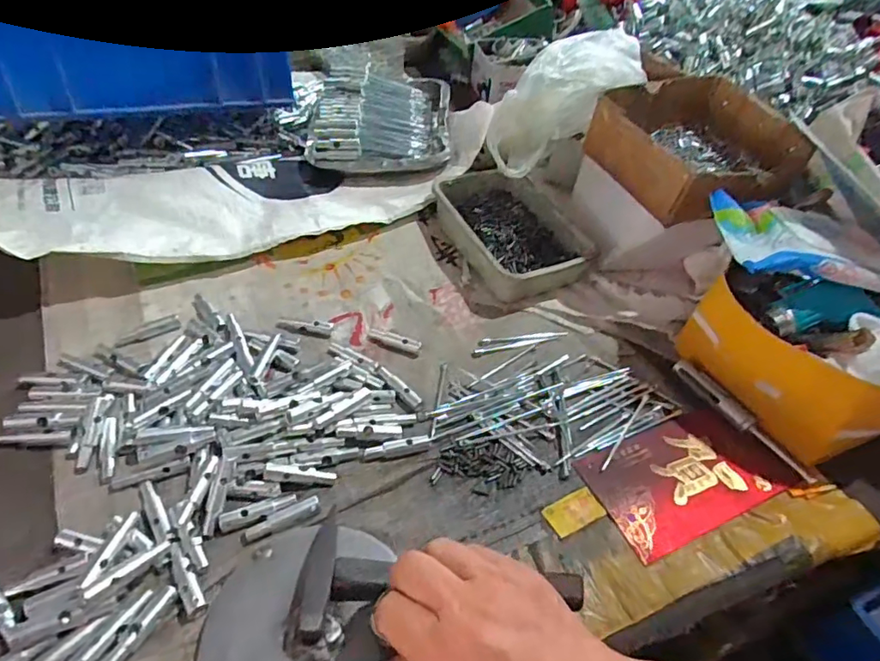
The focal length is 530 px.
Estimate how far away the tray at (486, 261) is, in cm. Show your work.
Edges: (453, 177), (560, 289)
Actual span ≈ 17.0 cm
Span in pixels = √((560 - 453)² + (289 - 177)²) = 155 px
Depth = focal length × actual span / span in pixels = 530 × 17.0 / 155 = 58.1 cm
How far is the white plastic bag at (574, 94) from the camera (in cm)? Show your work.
Edges: (491, 156), (635, 38)
Actual span ≈ 20.3 cm
Span in pixels = √((635 - 491)² + (156 - 38)²) = 186 px
Depth = focal length × actual span / span in pixels = 530 × 20.3 / 186 = 57.8 cm
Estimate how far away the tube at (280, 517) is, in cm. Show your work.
Edges: (241, 539), (319, 503)
Actual span ≈ 5.9 cm
Span in pixels = √((319 - 241)² + (539 - 503)²) = 86 px
Depth = focal length × actual span / span in pixels = 530 × 5.9 / 86 = 36.4 cm
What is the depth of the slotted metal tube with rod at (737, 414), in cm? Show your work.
Edges: (676, 363), (816, 482)
Actual span ≈ 15.4 cm
Span in pixels = √((816 - 676)² + (482 - 363)²) = 184 px
Depth = focal length × actual span / span in pixels = 530 × 15.4 / 184 = 44.4 cm
